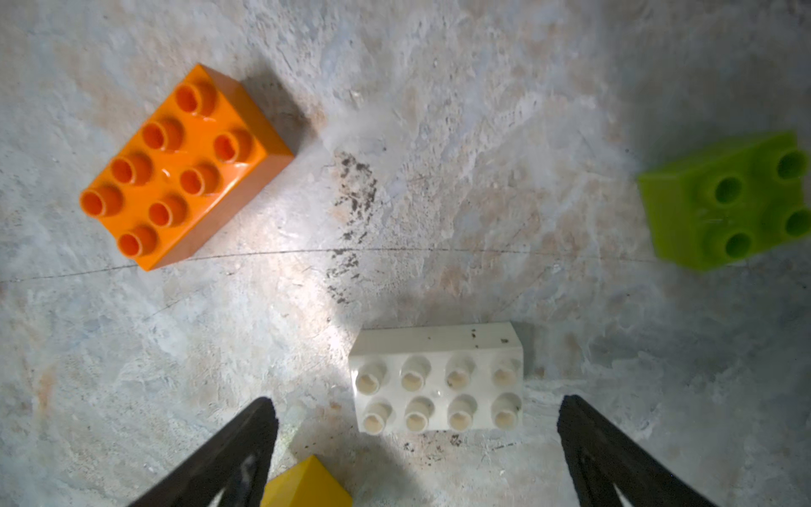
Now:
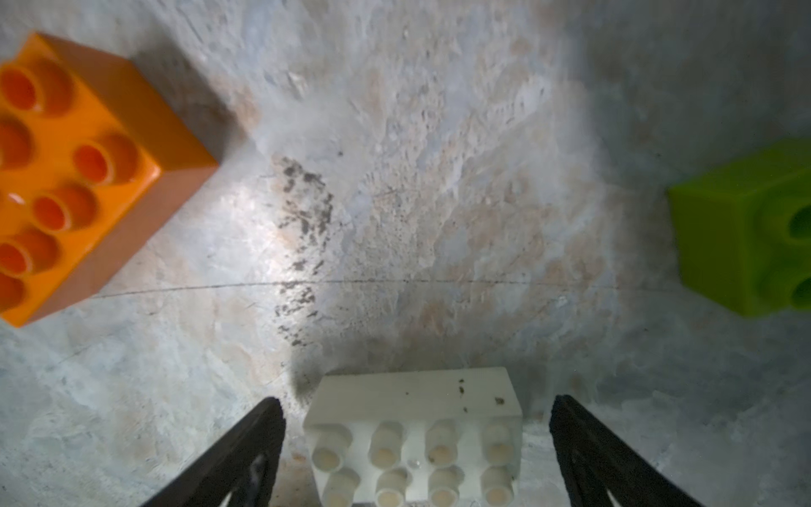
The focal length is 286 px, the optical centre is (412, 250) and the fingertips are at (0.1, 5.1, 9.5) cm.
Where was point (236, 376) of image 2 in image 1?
[290, 329]
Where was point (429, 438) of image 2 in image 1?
[448, 369]
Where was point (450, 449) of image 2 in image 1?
[465, 376]
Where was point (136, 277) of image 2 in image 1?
[222, 243]
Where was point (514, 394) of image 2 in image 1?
[517, 337]
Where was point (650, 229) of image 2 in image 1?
[625, 208]
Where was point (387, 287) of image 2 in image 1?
[415, 255]
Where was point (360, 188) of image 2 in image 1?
[397, 175]
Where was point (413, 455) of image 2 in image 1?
[435, 386]
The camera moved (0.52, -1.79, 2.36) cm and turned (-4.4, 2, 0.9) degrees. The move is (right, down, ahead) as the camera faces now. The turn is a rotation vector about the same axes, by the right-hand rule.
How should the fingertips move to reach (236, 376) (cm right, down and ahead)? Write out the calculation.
Same point in image 1: (290, 329)
Lens distortion: small
Without the rotation = (290, 329) rotated by (4.4, -2, -0.9) degrees = (281, 309)
Shift in y = 309 - 376 = -67 px
Pixels from centre = 309 - 250 = 59 px
Depth = (focal length * move down - pixels from centre * move ahead) / shift = (286 * (-1.79) - 59 * 2.36) / (-67) = (-511.94 - 139.24) / (-67) = -651.18 / (-67) = 9.7 cm
Right of the camera: about -6.0 cm
Down from the camera: about 4.0 cm
Offset = (right, down, depth) - fingertips = (-6.0, 4.0, 9.7) - (0.1, 5.1, 9.5) = (-6.1, -1.1, 0.2) cm
Would closing now pinch that exact spot? no
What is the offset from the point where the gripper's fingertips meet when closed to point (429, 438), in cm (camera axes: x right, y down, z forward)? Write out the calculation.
Same point in image 1: (448, 369)
Lens distortion: small
Without the rotation = (448, 369) rotated by (4.4, -2, -0.9) degrees = (439, 343)
Shift in y = 343 - 438 = -95 px
Pixels from centre = 343 - 250 = 93 px
Depth = (focal length * move down - pixels from centre * move ahead) / shift = (286 * (-1.79) - 93 * 2.36) / (-95) = (-511.94 - 219.48) / (-95) = -731.42 / (-95) = 7.7 cm
Right of the camera: about 0.4 cm
Down from the camera: about 4.7 cm
Offset = (right, down, depth) - fingertips = (0.4, 4.7, 7.7) - (0.1, 5.1, 9.5) = (0.3, -0.4, -1.8) cm
Would closing now pinch that exact spot? maybe
